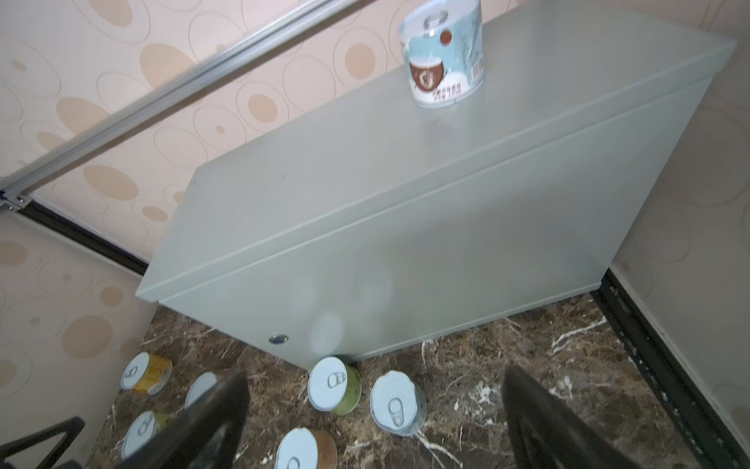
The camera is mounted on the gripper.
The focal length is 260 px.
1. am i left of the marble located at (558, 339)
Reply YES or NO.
YES
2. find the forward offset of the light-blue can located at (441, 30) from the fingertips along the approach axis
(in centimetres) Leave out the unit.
19.3
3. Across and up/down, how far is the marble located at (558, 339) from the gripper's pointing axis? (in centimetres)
right: 29.0, down: 23.8
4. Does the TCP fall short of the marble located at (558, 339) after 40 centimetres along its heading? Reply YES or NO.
NO
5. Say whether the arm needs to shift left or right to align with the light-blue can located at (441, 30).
right
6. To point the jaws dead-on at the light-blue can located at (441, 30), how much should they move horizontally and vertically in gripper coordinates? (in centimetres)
right: 5.6, up: 12.7
